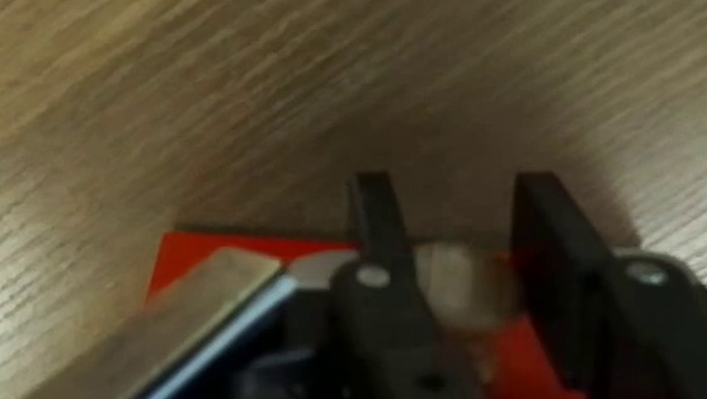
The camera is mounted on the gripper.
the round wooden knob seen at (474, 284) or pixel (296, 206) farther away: pixel (296, 206)
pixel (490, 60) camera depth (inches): 8
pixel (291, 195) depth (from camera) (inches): 8
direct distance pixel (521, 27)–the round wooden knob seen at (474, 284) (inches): 2
